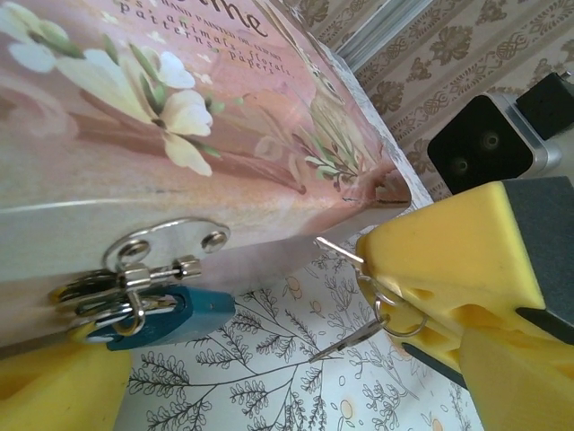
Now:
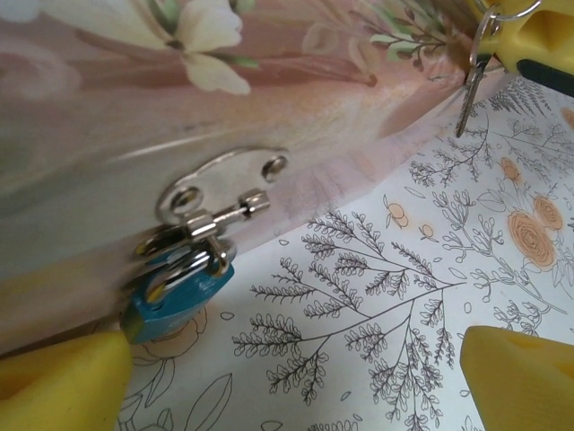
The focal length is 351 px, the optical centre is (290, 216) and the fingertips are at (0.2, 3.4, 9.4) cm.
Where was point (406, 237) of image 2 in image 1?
[298, 308]
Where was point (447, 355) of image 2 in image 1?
[319, 421]
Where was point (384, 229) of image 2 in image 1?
[280, 297]
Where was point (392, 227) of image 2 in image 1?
[287, 297]
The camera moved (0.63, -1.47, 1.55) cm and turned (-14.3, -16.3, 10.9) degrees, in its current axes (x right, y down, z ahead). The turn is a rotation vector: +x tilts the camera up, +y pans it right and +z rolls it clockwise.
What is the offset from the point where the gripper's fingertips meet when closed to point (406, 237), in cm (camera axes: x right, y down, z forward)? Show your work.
Same point in image 1: (298, 308)
Lens distortion: small
With the camera's turn undone = (298, 308) rotated by (14.3, 16.3, -10.9) degrees = (409, 208)
Parallax in y = 208 - 237 = -29 px
Pixels from centre = 208 - 216 = -8 px
Depth = (focal length × move down - pixels from centre × move ahead) / parallax = (351 × (-1.47) - (-8) × 1.55) / (-29) = (-515.97 - (-12.4)) / (-29) = -503.57 / (-29) = 17.4 cm
Right of the camera = (x - centre x) × depth / focal length = (406 - 290) × 17.4 / 351 = 5.8 cm
Down from the camera = (y - centre y) × depth / focal length = (237 - 216) × 17.4 / 351 = 1.0 cm
From the fingertips = (right, down, depth) - fingertips = (5.8, 1.0, 17.4) - (0.2, 3.4, 9.4) = (5.6, -2.4, 8.0) cm
Would the fingertips close on that exact spot? no
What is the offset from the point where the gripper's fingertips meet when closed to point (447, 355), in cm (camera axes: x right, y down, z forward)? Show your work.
Same point in image 1: (319, 421)
Lens distortion: small
With the camera's turn undone = (319, 421) rotated by (14.3, 16.3, -10.9) degrees = (446, 309)
Parallax in y = 309 - 355 = -46 px
Pixels from centre = 309 - 216 = 93 px
Depth = (focal length × move down - pixels from centre × move ahead) / parallax = (351 × (-1.47) - 93 × 1.55) / (-46) = (-515.97 - 144.15) / (-46) = -660.12 / (-46) = 14.4 cm
Right of the camera = (x - centre x) × depth / focal length = (447 - 290) × 14.4 / 351 = 6.4 cm
Down from the camera = (y - centre y) × depth / focal length = (355 - 216) × 14.4 / 351 = 5.7 cm
From the fingertips = (right, down, depth) - fingertips = (6.4, 5.7, 14.4) - (0.2, 3.4, 9.4) = (6.2, 2.3, 5.0) cm
Would the fingertips close on that exact spot? no
